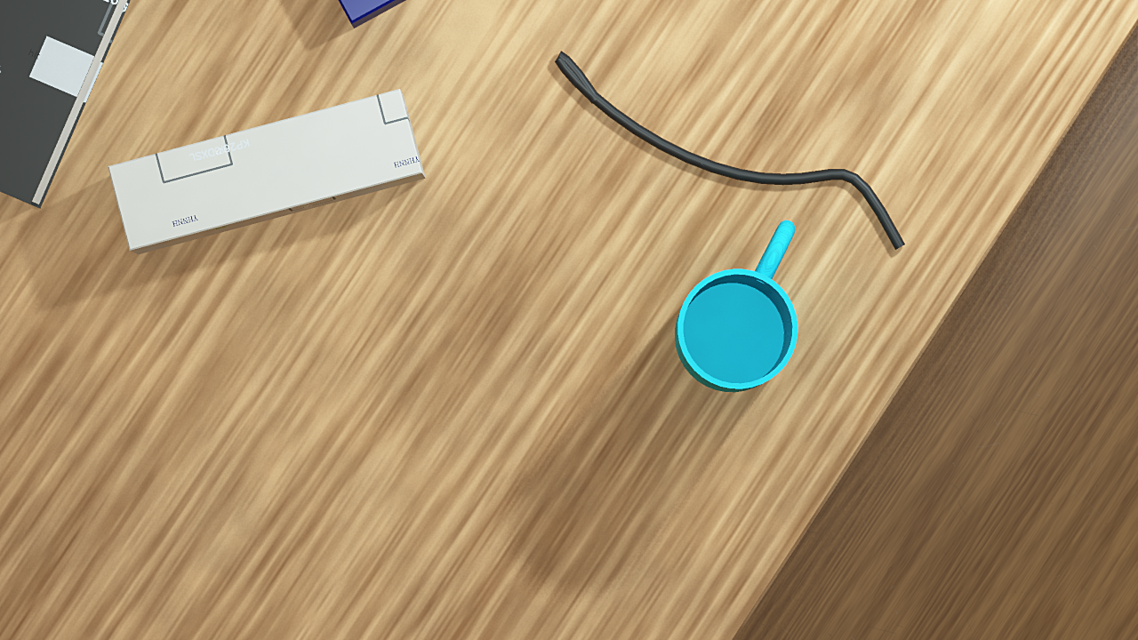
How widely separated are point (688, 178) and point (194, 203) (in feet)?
0.935

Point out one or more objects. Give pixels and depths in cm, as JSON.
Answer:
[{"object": "box", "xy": [266, 172], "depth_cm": 185.9}]

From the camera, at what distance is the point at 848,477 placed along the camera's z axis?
8.453 ft

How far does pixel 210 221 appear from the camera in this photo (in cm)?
185.9

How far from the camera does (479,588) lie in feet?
6.183

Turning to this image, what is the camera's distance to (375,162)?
185.9cm

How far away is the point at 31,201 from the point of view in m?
1.865

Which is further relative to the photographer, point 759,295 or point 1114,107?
point 1114,107

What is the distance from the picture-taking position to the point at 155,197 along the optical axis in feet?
6.101

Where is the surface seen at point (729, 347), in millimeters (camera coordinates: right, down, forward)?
(93, 16, 1884)

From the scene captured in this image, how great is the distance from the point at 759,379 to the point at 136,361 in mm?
369

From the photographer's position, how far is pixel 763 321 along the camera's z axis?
6.184 feet

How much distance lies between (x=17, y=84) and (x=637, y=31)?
0.357 m

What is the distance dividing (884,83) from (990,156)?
75 mm

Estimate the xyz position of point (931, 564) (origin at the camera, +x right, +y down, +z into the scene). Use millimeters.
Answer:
(285, 192, 2573)

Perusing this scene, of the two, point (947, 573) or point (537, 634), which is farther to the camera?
point (947, 573)

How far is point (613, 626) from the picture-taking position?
188.3cm
